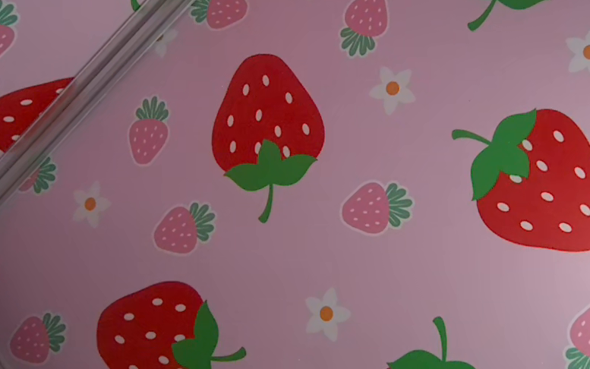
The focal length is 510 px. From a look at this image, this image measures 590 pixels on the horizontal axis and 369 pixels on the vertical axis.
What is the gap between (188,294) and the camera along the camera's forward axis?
74.3cm

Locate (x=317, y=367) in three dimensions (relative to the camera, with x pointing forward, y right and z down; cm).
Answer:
(67.9, 3.4, 21.8)

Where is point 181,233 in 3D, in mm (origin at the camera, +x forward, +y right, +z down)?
(753, -149, 61)

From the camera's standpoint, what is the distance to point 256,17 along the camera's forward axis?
29.12 inches

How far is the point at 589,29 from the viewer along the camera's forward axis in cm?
58.6

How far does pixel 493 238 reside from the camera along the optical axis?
2.016 ft

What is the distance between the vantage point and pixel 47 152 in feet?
2.72

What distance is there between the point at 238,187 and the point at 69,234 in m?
0.26

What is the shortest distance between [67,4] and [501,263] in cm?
63.8

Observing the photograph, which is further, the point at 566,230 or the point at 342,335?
the point at 342,335

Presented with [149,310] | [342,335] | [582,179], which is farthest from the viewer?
[149,310]

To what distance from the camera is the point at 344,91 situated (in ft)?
2.26

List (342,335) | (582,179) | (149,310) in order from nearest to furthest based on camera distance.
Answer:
1. (582,179)
2. (342,335)
3. (149,310)

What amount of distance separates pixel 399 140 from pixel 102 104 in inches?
17.58

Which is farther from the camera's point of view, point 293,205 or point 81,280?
point 81,280

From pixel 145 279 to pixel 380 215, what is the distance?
33.9cm

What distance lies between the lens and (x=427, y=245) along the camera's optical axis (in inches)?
25.24

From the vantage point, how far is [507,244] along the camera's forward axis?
609mm

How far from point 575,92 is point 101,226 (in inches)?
26.52

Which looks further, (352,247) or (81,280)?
(81,280)

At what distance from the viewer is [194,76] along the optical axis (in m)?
0.76

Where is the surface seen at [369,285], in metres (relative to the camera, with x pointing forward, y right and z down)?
(0.663, 0.100, 0.121)

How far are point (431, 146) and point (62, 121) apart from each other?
0.54m
